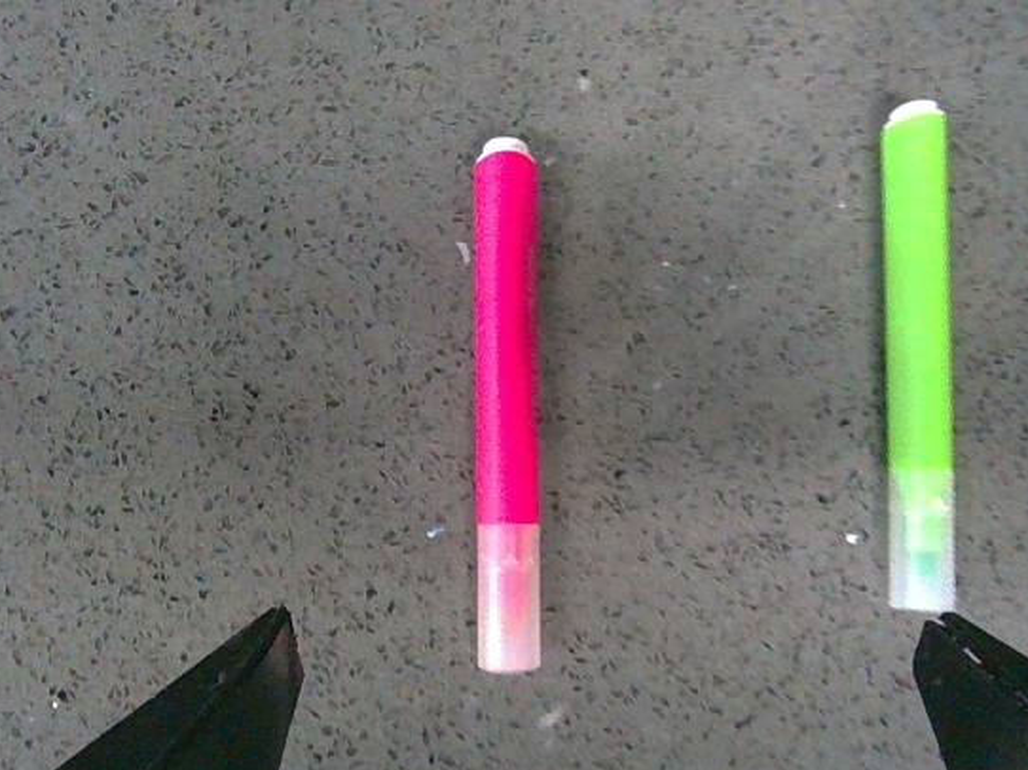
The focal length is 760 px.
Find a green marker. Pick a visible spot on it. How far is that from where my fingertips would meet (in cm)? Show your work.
Where the fingertips would meet: at (591, 634), depth ≈ 10.0 cm
Green marker: at (917, 131), depth ≈ 18.9 cm
Ahead = object depth − fingertip depth = 18.9 − 10.0 = 8.9 cm
Right of the fingertips ≈ 8.9 cm
Down from the fingertips ≈ -10.7 cm
Distance = √(ahead² + right² + down²) = √(8.9² + 8.9² + (-10.7)²) = 16.5 cm
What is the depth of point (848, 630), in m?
0.191
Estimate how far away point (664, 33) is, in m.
0.202
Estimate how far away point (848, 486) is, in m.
0.194
